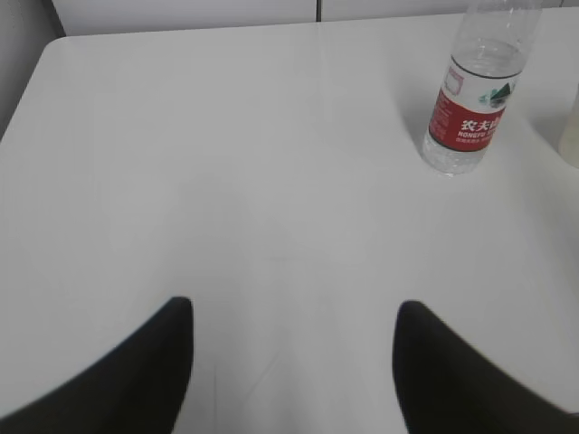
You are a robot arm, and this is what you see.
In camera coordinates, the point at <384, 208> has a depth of 44 centimeters.
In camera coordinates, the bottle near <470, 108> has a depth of 40 centimeters.
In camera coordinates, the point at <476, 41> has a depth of 37 centimeters.
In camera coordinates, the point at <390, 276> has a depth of 39 centimeters.
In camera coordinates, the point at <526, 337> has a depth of 35 centimeters.
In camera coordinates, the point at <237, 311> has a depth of 37 centimeters.
